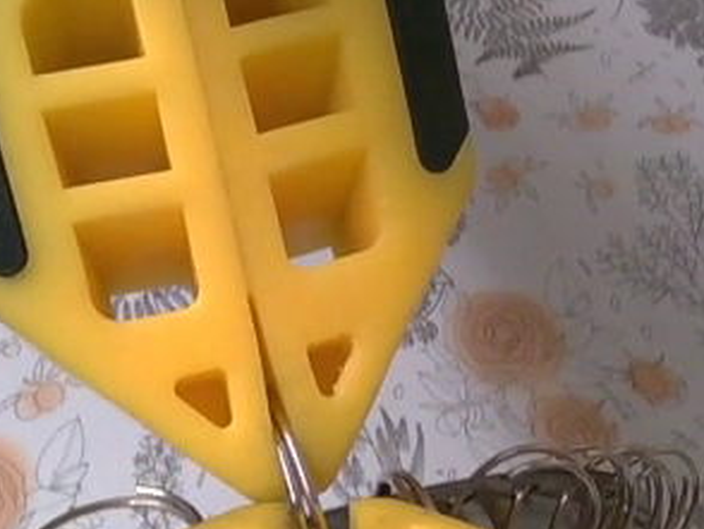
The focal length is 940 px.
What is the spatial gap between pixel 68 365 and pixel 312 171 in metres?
0.030

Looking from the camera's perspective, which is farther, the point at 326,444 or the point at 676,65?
the point at 676,65

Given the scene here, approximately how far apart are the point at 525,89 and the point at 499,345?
0.458ft

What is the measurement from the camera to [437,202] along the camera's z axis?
0.096m

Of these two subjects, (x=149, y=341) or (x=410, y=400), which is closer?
(x=149, y=341)

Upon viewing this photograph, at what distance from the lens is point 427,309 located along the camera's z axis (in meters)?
0.357

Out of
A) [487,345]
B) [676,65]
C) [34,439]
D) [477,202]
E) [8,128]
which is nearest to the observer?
[8,128]

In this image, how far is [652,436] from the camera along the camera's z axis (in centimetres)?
33.4

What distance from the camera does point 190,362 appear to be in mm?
91

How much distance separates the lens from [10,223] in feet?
0.283

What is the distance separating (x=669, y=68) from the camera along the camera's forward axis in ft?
1.468

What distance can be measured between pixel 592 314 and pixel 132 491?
0.590ft

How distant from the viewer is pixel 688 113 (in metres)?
0.429

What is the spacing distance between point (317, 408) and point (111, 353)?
0.021 meters

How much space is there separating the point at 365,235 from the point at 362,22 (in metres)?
0.023

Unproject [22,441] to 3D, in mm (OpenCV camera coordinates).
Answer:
(-111, 60, 316)

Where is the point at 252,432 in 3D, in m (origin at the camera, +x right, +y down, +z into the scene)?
(-0.010, 0.016, 0.093)

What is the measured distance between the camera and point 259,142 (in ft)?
0.298

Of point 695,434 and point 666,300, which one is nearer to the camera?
point 695,434

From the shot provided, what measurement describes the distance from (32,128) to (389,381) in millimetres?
263

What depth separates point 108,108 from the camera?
8.8cm

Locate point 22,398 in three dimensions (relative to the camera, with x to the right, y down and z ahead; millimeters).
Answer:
(-115, 46, 325)

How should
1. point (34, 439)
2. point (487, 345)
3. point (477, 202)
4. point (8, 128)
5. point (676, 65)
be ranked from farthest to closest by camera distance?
point (676, 65), point (477, 202), point (487, 345), point (34, 439), point (8, 128)
